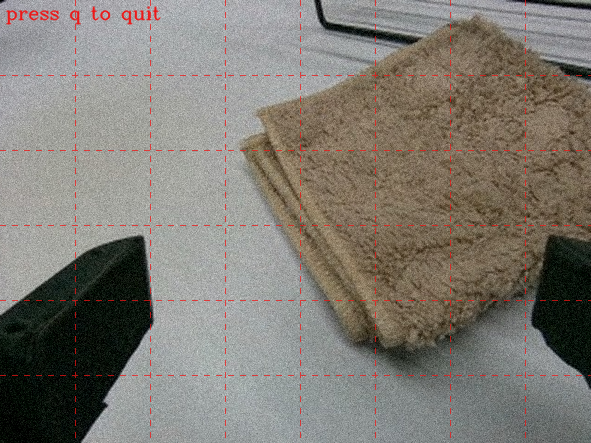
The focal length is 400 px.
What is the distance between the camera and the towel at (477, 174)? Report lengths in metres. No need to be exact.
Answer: 0.15 m
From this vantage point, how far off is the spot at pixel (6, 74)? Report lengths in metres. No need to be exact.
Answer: 0.37 m
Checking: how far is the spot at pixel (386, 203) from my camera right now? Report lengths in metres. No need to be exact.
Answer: 0.15 m
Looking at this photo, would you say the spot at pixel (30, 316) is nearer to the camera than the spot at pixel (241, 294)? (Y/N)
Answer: Y
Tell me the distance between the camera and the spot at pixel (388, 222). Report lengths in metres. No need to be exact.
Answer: 0.14 m
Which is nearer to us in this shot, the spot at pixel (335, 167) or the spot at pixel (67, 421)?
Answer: the spot at pixel (67, 421)
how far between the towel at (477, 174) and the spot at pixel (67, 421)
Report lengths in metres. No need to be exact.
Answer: 0.14 m
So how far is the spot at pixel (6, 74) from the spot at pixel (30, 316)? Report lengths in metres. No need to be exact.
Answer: 0.41 m
